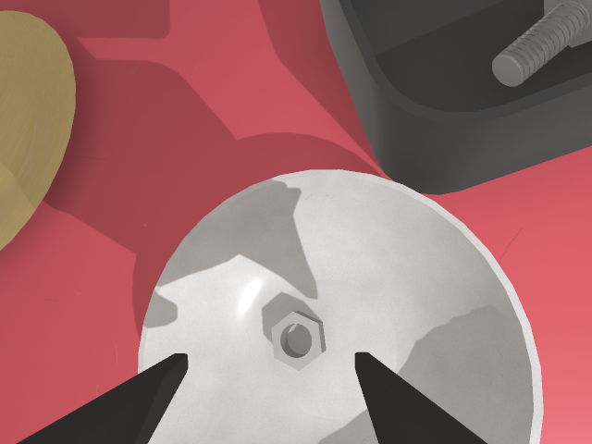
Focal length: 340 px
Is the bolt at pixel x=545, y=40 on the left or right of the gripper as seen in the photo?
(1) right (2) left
1
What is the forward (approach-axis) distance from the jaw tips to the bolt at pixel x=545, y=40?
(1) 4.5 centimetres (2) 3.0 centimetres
2
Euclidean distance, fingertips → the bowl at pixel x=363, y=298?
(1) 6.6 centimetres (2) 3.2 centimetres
1
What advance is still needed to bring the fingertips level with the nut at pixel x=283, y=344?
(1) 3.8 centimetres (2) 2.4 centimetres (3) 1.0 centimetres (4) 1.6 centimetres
1
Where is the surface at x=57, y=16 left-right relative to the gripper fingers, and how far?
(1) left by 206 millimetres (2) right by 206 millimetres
1
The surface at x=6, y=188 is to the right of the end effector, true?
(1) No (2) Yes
1
